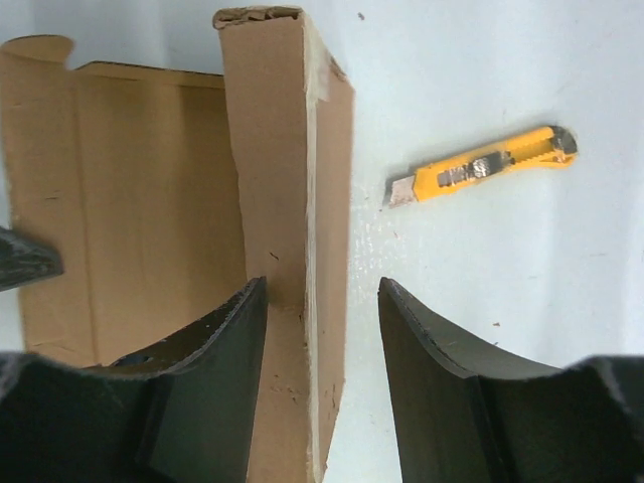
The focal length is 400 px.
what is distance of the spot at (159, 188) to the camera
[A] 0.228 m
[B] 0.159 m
[A]

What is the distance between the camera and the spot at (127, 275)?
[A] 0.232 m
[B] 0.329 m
[A]

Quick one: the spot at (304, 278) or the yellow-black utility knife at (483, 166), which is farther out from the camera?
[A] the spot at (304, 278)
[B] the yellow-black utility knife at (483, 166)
[B]

